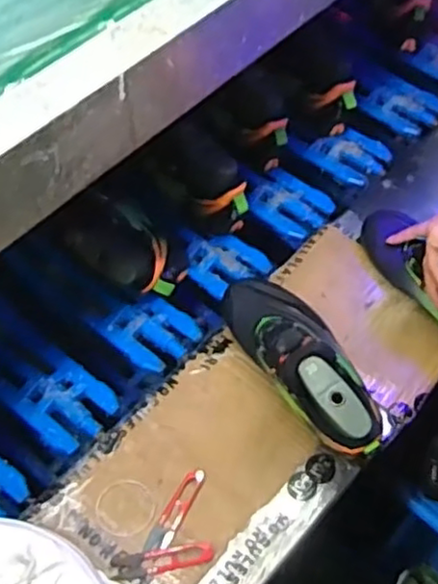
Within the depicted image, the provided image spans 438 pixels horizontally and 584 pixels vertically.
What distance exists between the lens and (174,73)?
561mm

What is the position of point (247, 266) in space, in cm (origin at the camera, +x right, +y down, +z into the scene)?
(4.0, -3.3, 92.6)

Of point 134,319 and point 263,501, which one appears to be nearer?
point 263,501

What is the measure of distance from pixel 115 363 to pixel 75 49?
1.952ft

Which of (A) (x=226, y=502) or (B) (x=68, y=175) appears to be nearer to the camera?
(B) (x=68, y=175)

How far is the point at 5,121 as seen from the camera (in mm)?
483

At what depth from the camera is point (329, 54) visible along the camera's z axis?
0.98 metres

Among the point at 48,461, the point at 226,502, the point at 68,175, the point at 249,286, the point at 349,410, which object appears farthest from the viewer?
the point at 48,461

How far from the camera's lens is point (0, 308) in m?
0.89

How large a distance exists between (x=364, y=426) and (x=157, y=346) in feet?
1.08

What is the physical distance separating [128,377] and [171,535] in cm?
39.2

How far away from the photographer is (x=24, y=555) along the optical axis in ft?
2.01

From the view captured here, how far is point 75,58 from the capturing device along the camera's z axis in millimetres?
521

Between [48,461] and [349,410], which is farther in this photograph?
[48,461]

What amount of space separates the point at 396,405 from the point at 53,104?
1.612 feet

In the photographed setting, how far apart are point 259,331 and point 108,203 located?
296 millimetres

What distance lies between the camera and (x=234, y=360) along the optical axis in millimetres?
807

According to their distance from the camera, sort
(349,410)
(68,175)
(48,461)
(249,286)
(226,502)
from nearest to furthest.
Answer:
1. (68,175)
2. (349,410)
3. (226,502)
4. (249,286)
5. (48,461)

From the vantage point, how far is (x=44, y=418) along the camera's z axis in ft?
2.70

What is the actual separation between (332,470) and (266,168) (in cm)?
48.2

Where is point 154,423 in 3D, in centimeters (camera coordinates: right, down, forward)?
(-7.3, 15.0, 76.0)

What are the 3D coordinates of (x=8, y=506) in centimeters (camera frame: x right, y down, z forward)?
(-24.2, 24.8, 77.5)

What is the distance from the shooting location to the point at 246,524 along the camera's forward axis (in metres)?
0.69
